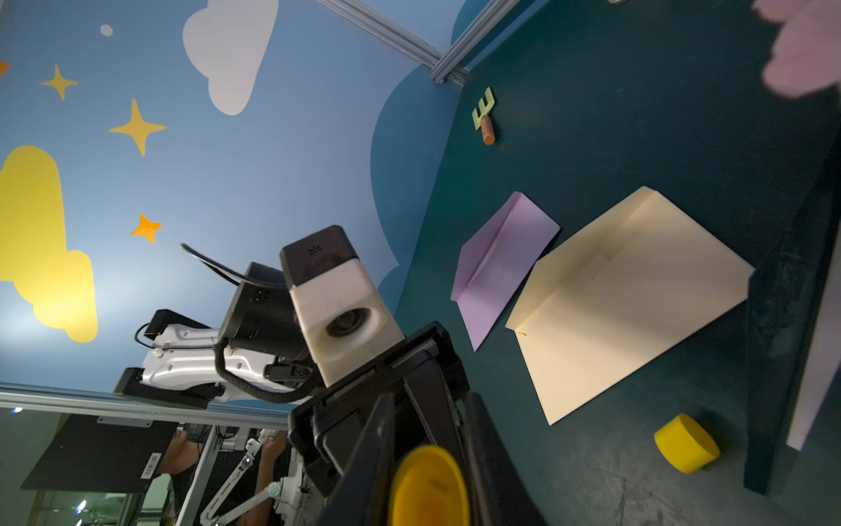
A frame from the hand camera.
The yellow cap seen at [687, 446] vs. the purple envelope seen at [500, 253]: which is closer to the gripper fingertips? yellow cap
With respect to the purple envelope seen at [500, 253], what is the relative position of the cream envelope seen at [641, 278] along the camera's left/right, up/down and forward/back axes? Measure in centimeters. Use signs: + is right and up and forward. [+7.5, -1.8, -19.8]
